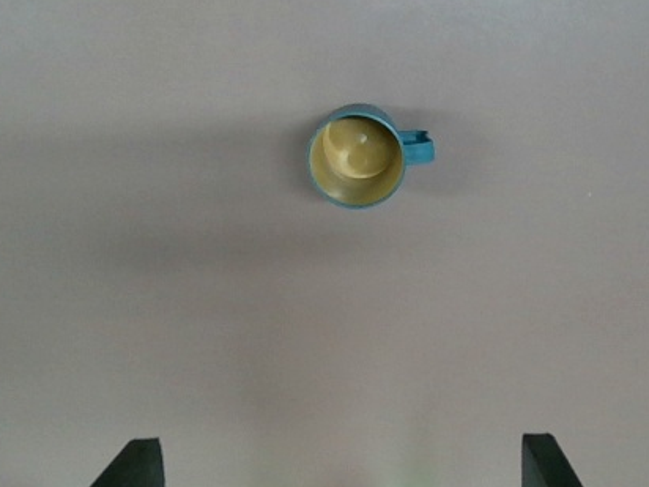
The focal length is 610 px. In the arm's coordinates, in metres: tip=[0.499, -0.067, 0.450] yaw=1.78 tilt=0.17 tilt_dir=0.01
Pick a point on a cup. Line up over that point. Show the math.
Cup: at (359, 155)
Where the gripper would land: (383, 158)
Offset right in the picture ~ -0.023 m
Offset up in the picture ~ 0.003 m
Picture right, in the arm's axes = (cos(yaw), sin(yaw)) = (cos(1.78), sin(1.78)) = (-0.208, 0.978)
Picture up, in the arm's axes = (-sin(yaw), cos(yaw)) = (-0.978, -0.208)
Move = offset right * picture right + offset up * picture up = -0.023 * (-0.208, 0.978) + 0.003 * (-0.978, -0.208) = (0.002, -0.023) m
Goal = tip + move = (0.499, -0.067) + (0.002, -0.023) = (0.501, -0.090) m
Length of the move = sqrt(0.002**2 + (-0.023)**2) = 0.023 m
Lined up already (within 0.02 m)? 0.023 >= 0.02, so no
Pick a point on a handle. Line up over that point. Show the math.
Handle: at (419, 147)
Where the gripper would land: (383, 158)
Offset right in the picture ~ 0.033 m
Offset up in the picture ~ 0.021 m
Picture right, in the arm's axes = (cos(yaw), sin(yaw)) = (cos(1.78), sin(1.78)) = (-0.208, 0.978)
Picture up, in the arm's axes = (-sin(yaw), cos(yaw)) = (-0.978, -0.208)
Move = offset right * picture right + offset up * picture up = 0.033 * (-0.208, 0.978) + 0.021 * (-0.978, -0.208) = (-0.027, 0.028) m
Goal = tip + move = (0.499, -0.067) + (-0.027, 0.028) = (0.472, -0.039) m
Length of the move = sqrt((-0.027)**2 + 0.028**2) = 0.039 m
Lined up already (within 0.02 m)? 0.039 >= 0.02, so no
